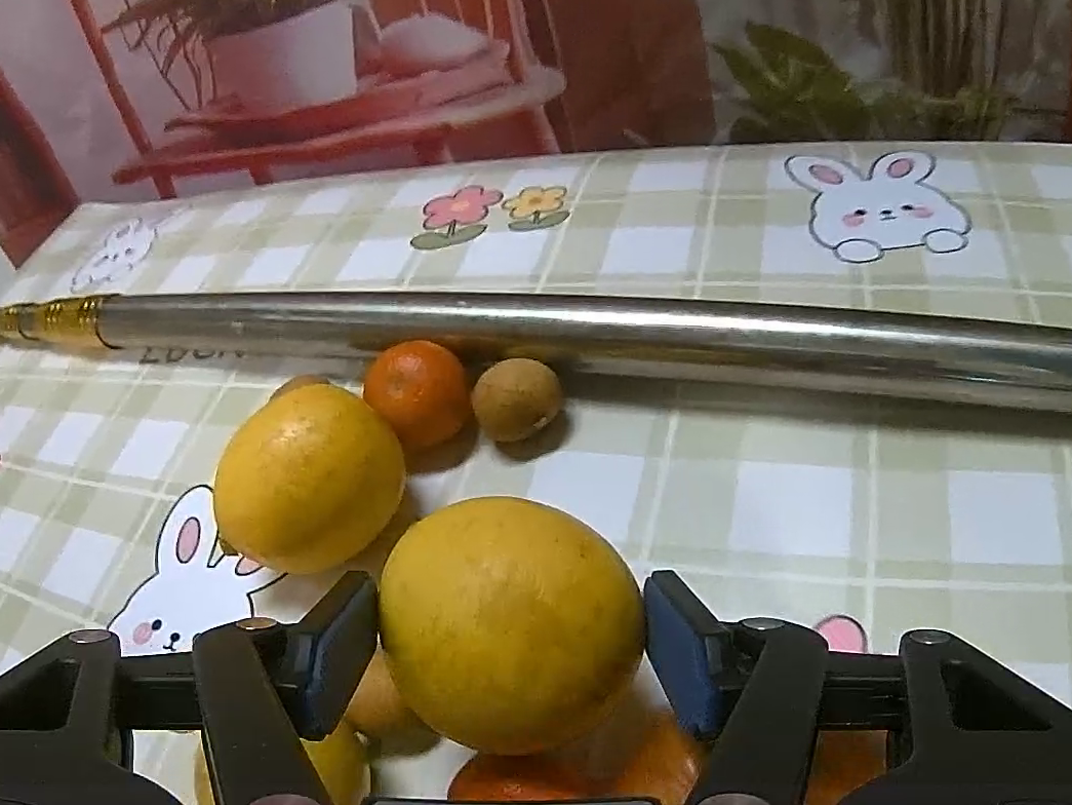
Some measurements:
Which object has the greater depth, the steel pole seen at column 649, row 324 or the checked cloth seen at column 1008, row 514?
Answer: the steel pole
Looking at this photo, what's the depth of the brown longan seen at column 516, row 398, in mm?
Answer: roughly 251mm
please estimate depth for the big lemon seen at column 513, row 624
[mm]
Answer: roughly 123mm
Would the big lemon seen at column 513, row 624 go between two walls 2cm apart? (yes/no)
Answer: no
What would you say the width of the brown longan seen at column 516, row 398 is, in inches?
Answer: roughly 1.2in
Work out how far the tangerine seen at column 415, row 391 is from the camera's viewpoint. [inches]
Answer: roughly 10.0in
